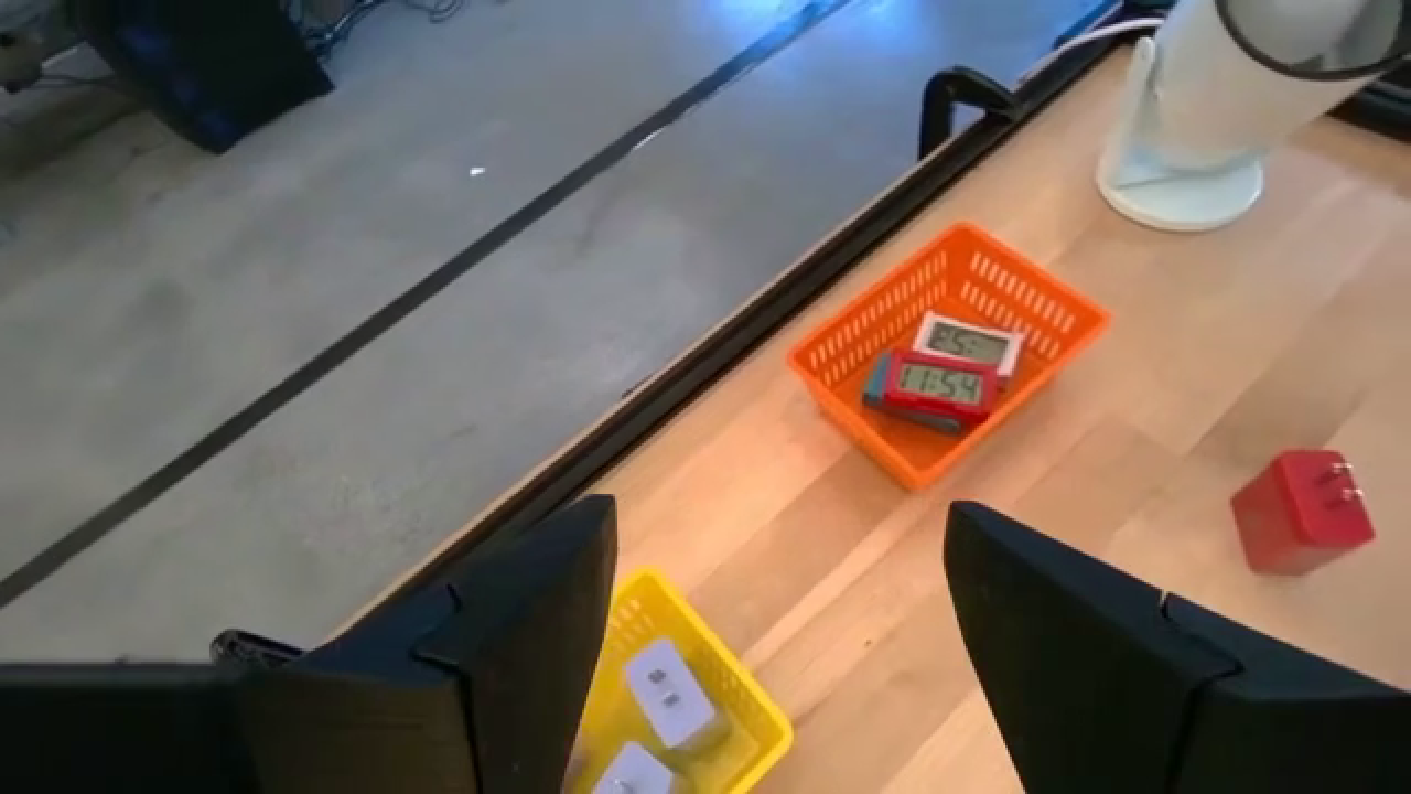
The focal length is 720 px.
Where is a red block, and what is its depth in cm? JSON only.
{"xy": [1301, 510], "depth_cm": 33.2}
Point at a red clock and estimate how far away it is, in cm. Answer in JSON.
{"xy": [938, 384], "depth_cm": 42.3}
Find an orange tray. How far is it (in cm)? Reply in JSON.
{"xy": [966, 279], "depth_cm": 47.2}
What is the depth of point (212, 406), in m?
1.727
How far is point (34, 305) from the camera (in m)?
2.046
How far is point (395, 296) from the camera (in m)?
1.832
